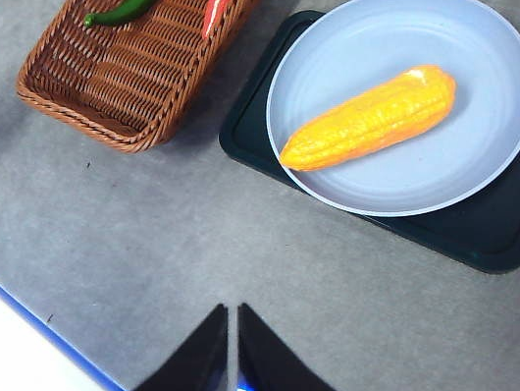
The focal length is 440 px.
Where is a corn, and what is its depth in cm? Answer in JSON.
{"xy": [369, 120], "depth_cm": 32.6}
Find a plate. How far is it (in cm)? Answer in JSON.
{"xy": [497, 152], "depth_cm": 31.7}
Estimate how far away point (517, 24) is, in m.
0.363
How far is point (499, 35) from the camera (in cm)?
33.9
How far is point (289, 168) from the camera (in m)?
0.352
